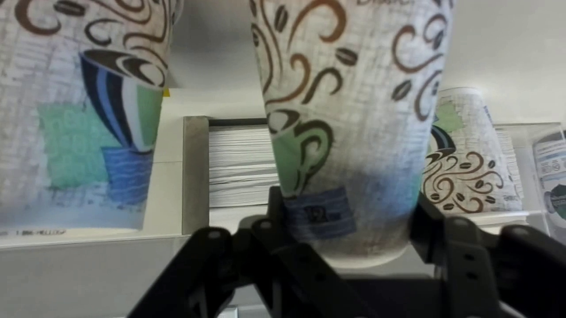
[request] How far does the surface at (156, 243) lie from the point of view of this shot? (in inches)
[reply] 17.5 inches
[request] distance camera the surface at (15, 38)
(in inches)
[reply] 4.0 inches
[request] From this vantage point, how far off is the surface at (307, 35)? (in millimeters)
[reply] 93 millimeters
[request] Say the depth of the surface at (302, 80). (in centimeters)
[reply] 10.1 centimeters
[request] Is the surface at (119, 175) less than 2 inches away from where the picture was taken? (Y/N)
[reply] N
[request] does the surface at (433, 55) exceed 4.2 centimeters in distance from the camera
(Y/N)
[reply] Y
